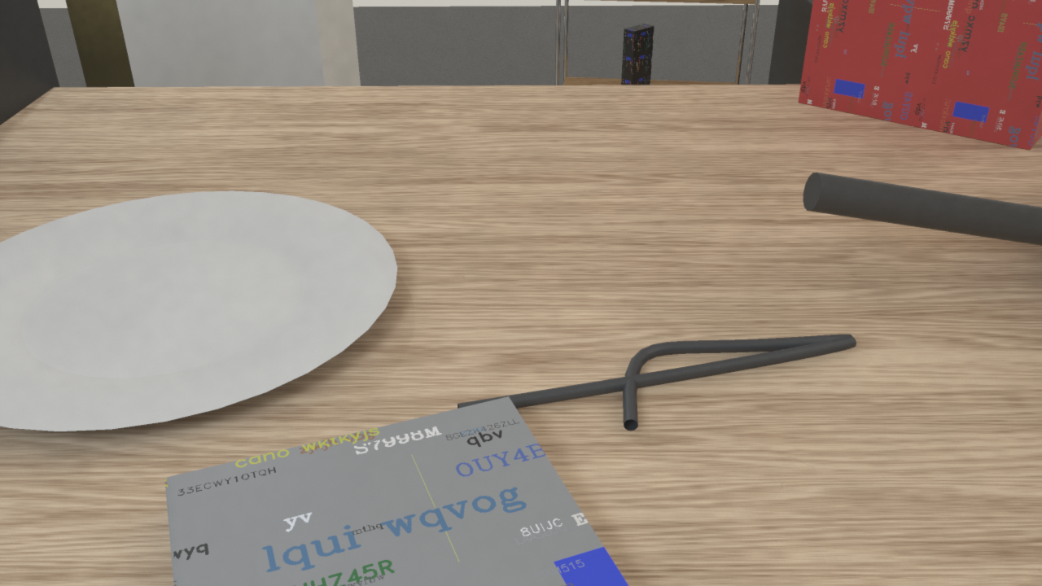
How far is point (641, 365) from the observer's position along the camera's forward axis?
0.476m

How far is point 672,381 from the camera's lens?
1.535 ft

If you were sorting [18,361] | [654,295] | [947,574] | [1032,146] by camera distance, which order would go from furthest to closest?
[1032,146], [654,295], [18,361], [947,574]

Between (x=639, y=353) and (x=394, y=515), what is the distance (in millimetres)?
171

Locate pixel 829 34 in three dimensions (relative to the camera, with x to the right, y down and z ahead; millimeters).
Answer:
(267, -224, 804)

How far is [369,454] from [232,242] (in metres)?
0.259

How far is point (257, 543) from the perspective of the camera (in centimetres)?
35.2

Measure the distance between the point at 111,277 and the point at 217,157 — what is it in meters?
0.204

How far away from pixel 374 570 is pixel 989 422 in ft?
0.976

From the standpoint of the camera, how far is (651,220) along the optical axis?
63.4 centimetres

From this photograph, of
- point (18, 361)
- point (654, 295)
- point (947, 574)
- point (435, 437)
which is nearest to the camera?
point (947, 574)

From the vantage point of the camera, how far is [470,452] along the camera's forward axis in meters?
0.397

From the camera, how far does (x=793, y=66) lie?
2615mm

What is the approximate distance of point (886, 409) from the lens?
451 mm

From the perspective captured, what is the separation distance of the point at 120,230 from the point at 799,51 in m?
2.290

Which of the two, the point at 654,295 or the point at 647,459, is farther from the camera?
the point at 654,295

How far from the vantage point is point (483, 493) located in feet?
1.230

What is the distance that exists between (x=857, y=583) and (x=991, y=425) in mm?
135

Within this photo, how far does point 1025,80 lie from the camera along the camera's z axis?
72.4cm

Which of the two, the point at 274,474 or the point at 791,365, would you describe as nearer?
the point at 274,474

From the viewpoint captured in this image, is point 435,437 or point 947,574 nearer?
point 947,574

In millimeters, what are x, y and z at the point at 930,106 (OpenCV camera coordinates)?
(342, -156, 776)

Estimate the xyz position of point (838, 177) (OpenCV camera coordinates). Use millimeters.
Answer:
(176, -64, 513)
